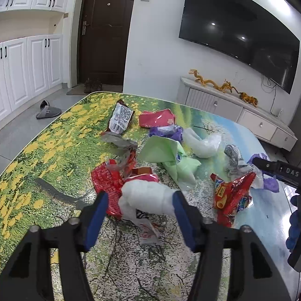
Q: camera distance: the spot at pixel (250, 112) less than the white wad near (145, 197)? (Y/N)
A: N
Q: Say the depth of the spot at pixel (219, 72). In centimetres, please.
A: It's roughly 118.8cm from the lens.
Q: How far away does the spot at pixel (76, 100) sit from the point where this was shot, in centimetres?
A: The depth is 146.2cm.
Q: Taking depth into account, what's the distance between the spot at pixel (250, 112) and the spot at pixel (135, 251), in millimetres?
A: The distance is about 1532mm.
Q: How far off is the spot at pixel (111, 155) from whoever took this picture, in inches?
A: The camera is 8.6in from the spot at pixel (111, 155).
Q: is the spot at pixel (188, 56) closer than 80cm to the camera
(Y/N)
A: N
